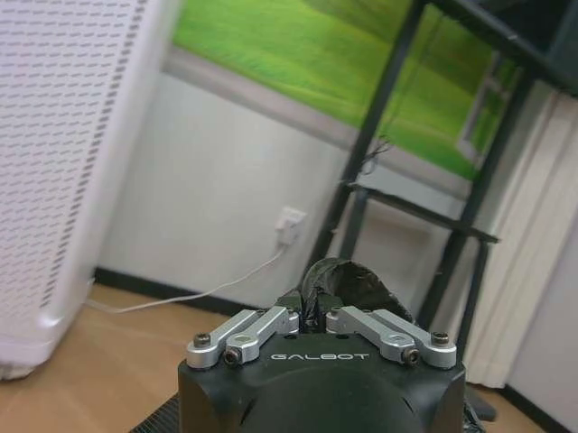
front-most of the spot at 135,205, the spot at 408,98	spot at 135,205
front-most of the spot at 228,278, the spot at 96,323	spot at 96,323
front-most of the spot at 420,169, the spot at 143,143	spot at 143,143
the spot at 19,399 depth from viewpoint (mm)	619
